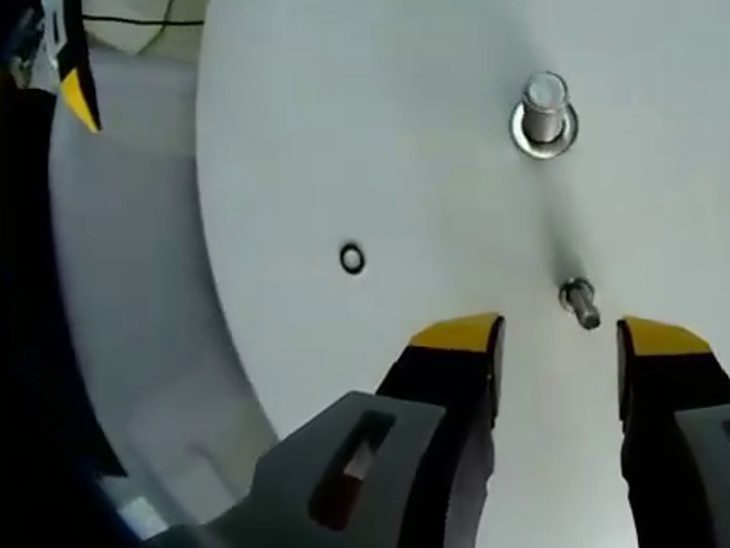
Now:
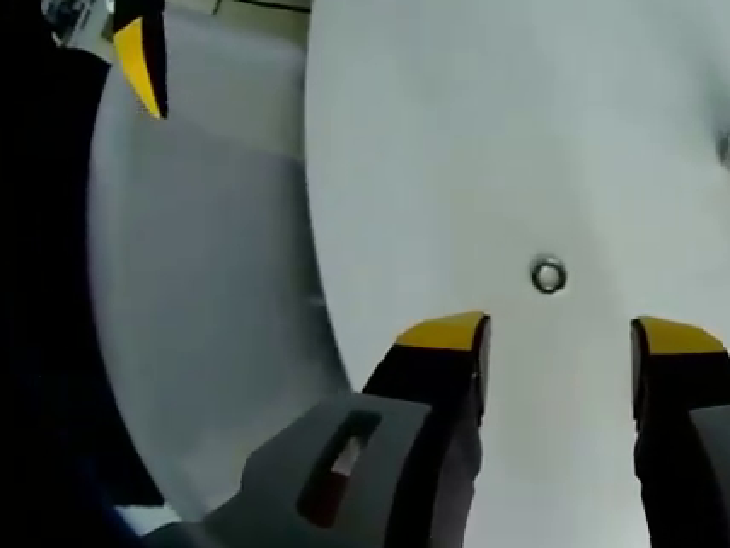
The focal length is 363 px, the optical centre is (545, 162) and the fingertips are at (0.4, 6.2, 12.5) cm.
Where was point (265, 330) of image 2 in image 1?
[181, 316]
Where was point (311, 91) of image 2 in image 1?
[201, 108]
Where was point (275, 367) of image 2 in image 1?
[189, 347]
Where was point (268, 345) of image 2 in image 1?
[184, 329]
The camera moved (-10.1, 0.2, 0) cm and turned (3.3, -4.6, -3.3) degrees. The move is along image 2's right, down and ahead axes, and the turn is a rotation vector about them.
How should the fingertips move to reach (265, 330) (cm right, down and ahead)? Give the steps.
Match in image 1: (181, 316)
Lens distortion: too large to triangulate
Depth ≈ 17.2 cm
Right of the camera ≈ -19.2 cm
Down from the camera ≈ 11.4 cm
Offset = (right, down, depth) − fingertips = (-19.2, 11.4, 17.2) − (0.4, 6.2, 12.5) = (-19.6, 5.2, 4.7) cm
Would closing now pinch that exact spot? no
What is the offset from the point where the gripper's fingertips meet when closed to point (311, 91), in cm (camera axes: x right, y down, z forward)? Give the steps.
Match in image 1: (201, 108)
Lens distortion: too large to triangulate
Depth ≈ 22.7 cm
Right of the camera ≈ -17.6 cm
Down from the camera ≈ -5.4 cm
Offset = (right, down, depth) − fingertips = (-17.6, -5.4, 22.7) − (0.4, 6.2, 12.5) = (-18.0, -11.6, 10.2) cm
Would closing now pinch that exact spot? no
